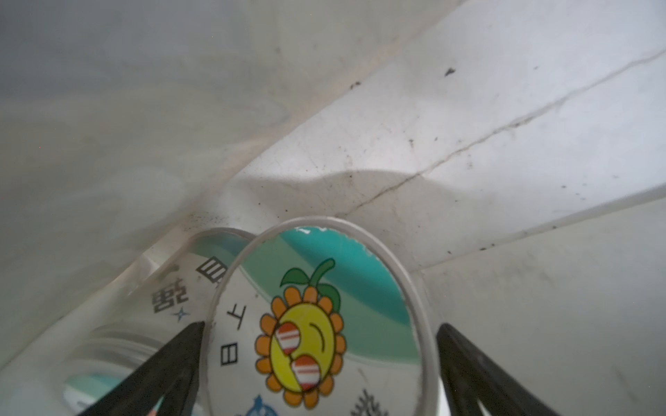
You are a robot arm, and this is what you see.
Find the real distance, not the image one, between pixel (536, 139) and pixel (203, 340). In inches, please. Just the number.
5.5
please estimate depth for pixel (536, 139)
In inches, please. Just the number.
3.4
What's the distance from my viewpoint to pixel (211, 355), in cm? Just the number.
8.0
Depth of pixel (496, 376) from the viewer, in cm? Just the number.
6.7
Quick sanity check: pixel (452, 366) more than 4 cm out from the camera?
Yes
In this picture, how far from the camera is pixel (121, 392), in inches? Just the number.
2.4
